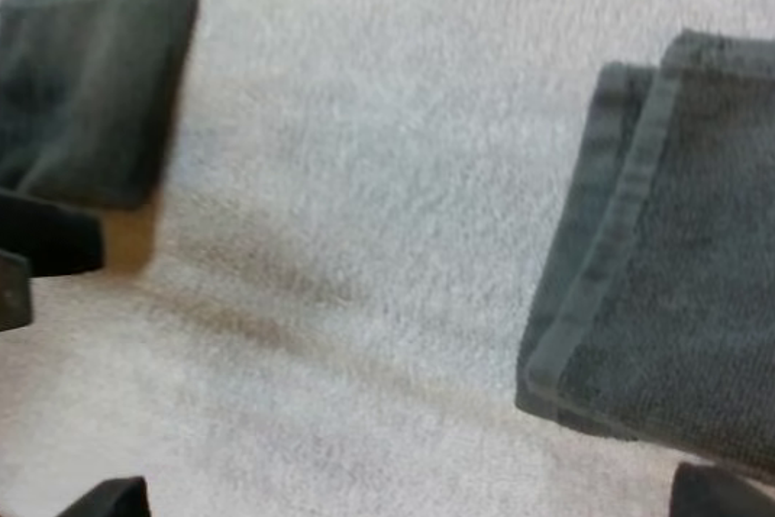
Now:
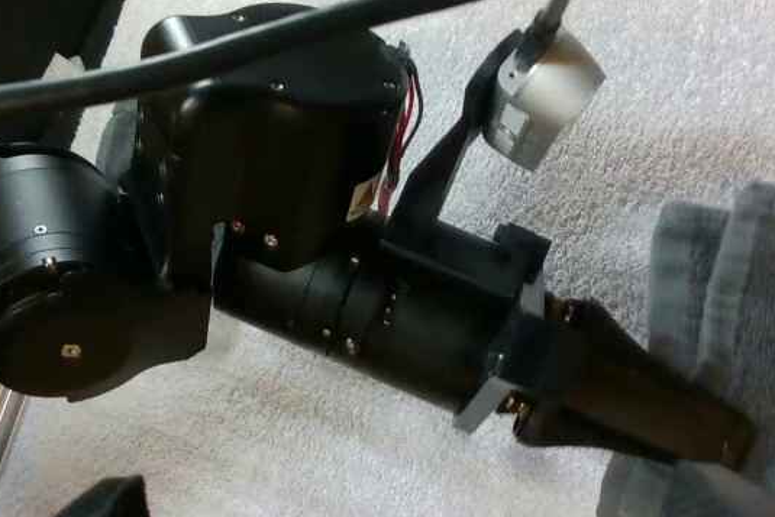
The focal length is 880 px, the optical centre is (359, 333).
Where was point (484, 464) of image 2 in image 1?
[414, 369]
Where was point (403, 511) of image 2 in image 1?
[335, 422]
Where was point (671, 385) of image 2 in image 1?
moved
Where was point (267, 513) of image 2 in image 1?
[197, 433]
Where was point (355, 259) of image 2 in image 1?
moved
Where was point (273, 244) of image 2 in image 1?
moved
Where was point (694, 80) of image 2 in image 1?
out of view
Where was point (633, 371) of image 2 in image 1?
moved
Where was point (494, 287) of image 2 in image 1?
moved
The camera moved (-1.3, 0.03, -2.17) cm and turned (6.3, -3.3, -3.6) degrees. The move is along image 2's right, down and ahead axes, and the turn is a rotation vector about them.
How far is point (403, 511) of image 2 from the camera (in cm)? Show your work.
Match in image 1: (335, 422)
Lens distortion: small
Corrected for the turn = (335, 422) rotated by (-6.3, 3.3, 3.6) degrees = (377, 521)
Parallax in x = 377 − 403 = -26 px
Pixels from centre = 377 − 359 = 18 px
Depth = (focal length × move right − pixels from centre × move ahead) / parallax = (880 × (-1.3) − 18 × (-2.17)) / (-26) = (-1144 − (-39.06)) / (-26) = -1104.94 / (-26) = 42.5 cm
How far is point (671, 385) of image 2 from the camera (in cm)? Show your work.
Match in image 1: it moved, so can't triangulate
Estimated depth ≈ 27.9 cm
